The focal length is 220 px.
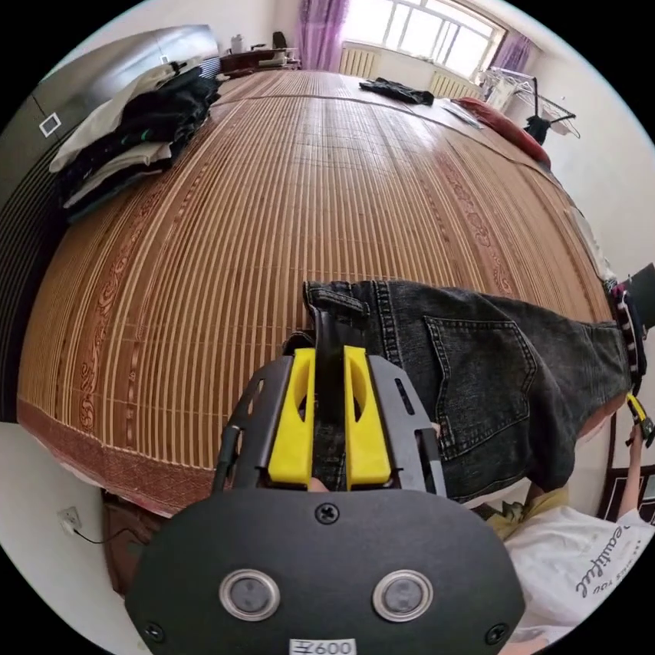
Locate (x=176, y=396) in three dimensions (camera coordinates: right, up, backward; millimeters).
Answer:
(-197, -84, -229)

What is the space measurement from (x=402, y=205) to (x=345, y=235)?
0.558 ft

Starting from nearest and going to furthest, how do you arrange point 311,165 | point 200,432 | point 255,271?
point 200,432, point 255,271, point 311,165

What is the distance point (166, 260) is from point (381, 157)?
0.556 m

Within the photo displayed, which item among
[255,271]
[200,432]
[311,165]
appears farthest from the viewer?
[311,165]

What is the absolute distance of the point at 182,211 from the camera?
1.110ft

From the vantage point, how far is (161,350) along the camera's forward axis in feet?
0.808

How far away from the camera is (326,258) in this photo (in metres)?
0.331

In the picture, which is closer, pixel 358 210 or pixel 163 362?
pixel 163 362

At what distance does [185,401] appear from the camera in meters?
0.229

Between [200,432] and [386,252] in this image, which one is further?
[386,252]

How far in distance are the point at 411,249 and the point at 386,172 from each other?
9.93 inches

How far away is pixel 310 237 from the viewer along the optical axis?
1.124 ft

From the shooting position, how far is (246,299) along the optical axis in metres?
0.288

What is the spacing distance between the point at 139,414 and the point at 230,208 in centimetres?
37.4

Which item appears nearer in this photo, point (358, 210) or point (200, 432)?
point (200, 432)

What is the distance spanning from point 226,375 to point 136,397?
14.7cm

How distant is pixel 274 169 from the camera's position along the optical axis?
400mm

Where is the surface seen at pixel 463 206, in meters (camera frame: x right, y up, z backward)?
(0.339, 0.311, -0.439)

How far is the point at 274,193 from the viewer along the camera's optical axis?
0.370 m

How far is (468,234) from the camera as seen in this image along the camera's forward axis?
0.403 metres

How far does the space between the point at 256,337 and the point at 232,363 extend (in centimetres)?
4.5

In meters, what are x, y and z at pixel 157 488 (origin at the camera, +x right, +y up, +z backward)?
(-0.227, -0.205, -0.178)
